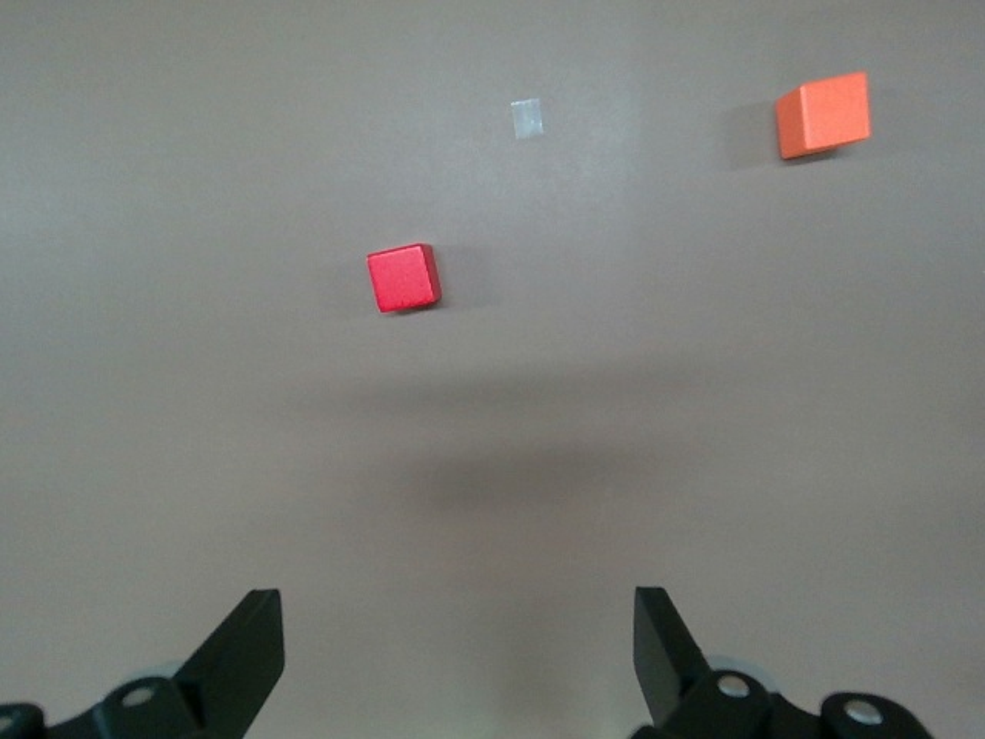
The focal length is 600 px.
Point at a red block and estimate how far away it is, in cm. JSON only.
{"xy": [405, 270], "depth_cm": 48.9}
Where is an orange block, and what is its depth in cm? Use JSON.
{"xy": [822, 116], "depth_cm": 46.1}
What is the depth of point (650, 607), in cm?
13.8
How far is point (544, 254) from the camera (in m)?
0.530
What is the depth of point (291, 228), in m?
0.534
